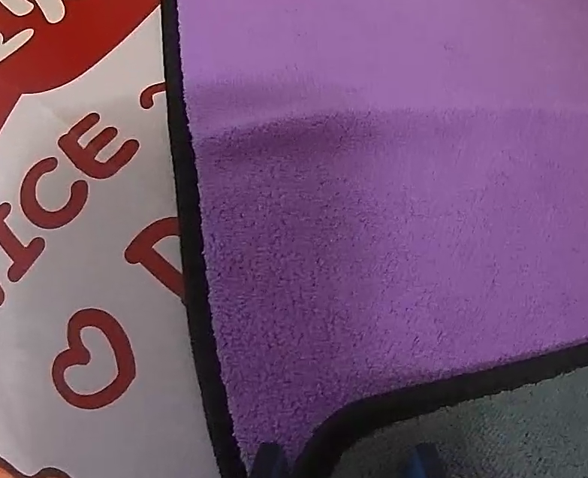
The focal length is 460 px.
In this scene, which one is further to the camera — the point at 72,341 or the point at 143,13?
the point at 143,13

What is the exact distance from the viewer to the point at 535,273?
150 mm

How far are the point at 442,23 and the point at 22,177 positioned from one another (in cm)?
19.0

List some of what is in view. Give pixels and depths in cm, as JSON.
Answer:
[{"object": "purple towel", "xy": [441, 148], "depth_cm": 16.6}]

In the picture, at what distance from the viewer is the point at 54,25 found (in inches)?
7.46

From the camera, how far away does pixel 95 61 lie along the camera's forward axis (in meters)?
0.179

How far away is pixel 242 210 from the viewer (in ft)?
0.492

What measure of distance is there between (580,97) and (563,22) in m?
0.063

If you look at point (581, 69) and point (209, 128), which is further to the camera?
point (581, 69)

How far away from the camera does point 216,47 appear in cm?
17.7

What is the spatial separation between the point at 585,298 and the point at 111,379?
0.553 ft

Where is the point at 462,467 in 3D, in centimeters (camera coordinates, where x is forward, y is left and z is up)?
(10.9, -4.6, -6.1)

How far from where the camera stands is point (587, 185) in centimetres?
16.8

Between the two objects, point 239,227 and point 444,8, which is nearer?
point 239,227

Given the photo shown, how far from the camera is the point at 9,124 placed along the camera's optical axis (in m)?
0.166

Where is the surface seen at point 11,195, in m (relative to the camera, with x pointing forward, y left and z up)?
(0.153, 0.107, 0.022)

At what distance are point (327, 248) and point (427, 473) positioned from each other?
0.077 m

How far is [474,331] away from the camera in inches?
5.50
